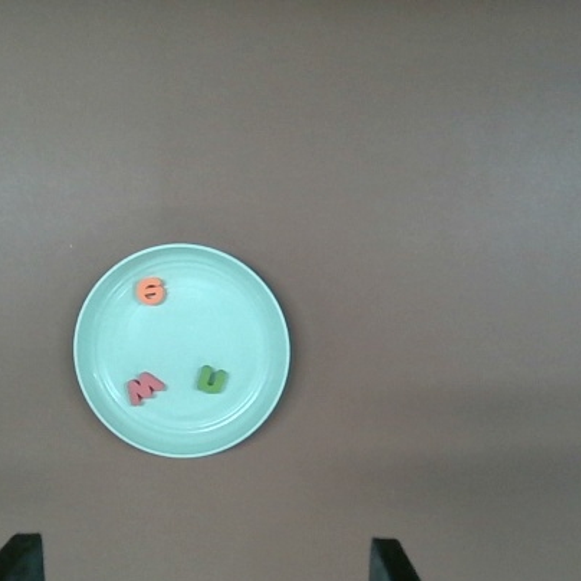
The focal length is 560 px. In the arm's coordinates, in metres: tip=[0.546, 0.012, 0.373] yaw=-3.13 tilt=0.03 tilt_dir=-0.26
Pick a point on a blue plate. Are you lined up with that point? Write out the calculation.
Blue plate: at (217, 319)
Going straight down, the gripper lands at: (243, 368)
Offset right in the image ≈ -0.023 m
Offset up in the image ≈ 0.046 m
Image right, in the arm's axes = (cos(yaw), sin(yaw)) = (cos(-3.13), sin(-3.13)) = (-1.000, -0.012)
Image up, in the arm's axes = (-sin(yaw), cos(yaw)) = (0.012, -1.000)
Move = offset right × image right + offset up × image up = -0.023 × (-1.000, -0.012) + 0.046 × (0.012, -1.000) = (0.024, -0.046) m
Goal = tip + move = (0.546, 0.012) + (0.024, -0.046) = (0.570, -0.034) m
Length of the move = √(0.024² + (-0.046)²) = 0.052 m
Lined up (within 0.02 m)? 0.052 ≥ 0.02, so no
